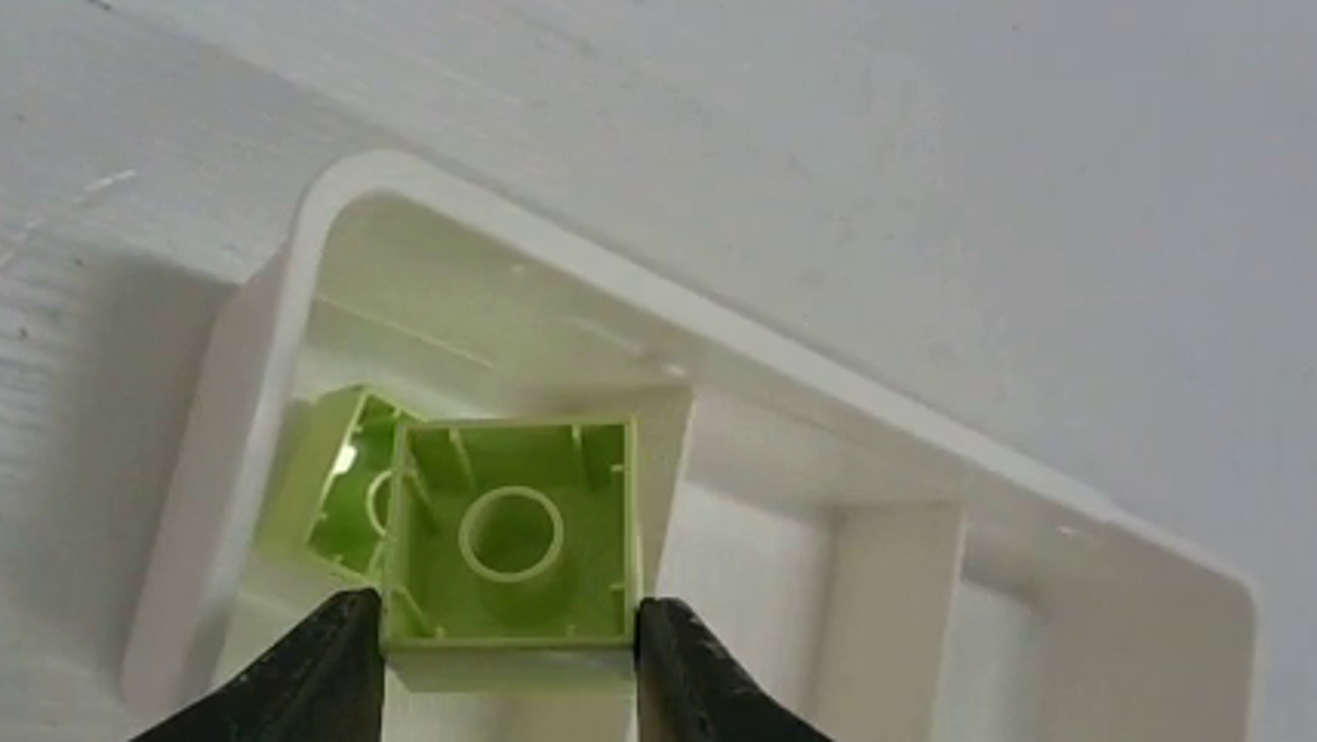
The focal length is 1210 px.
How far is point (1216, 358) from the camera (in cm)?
43.4
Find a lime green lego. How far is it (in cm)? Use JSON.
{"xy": [512, 564], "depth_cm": 16.0}
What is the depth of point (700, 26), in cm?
28.9
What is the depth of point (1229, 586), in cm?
31.7
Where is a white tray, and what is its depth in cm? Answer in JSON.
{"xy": [995, 635], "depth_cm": 34.7}
